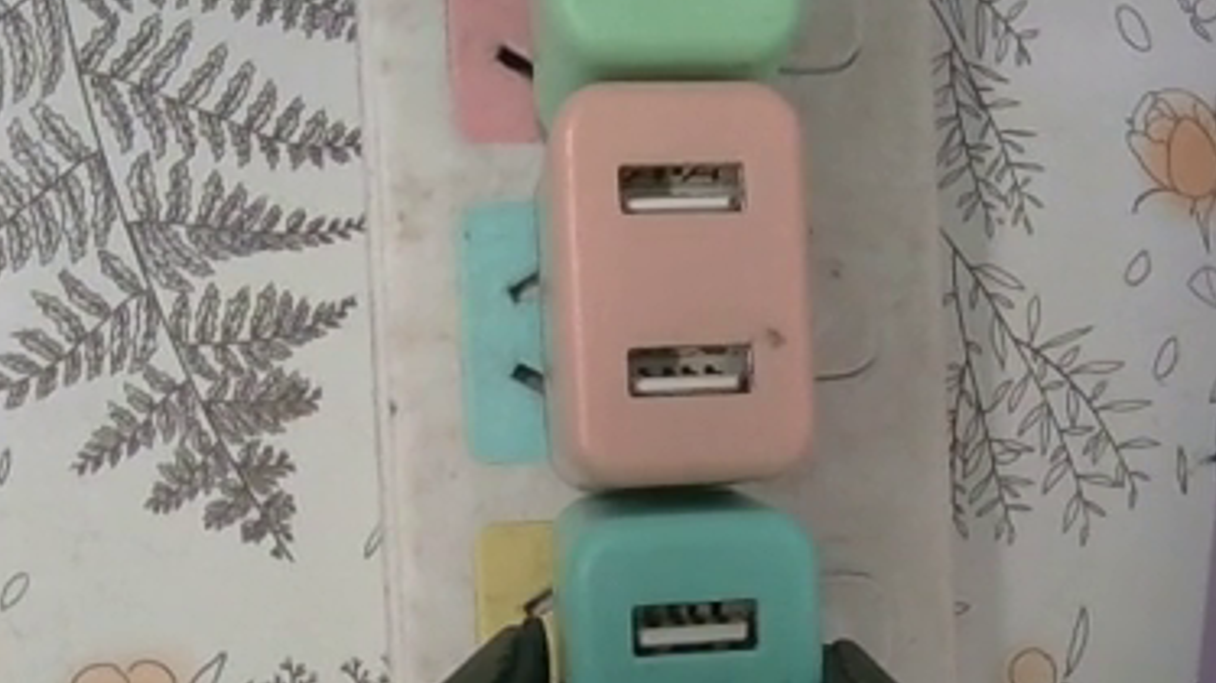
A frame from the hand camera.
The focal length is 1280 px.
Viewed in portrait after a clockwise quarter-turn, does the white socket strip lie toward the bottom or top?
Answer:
bottom
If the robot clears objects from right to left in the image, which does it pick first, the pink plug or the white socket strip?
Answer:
the white socket strip
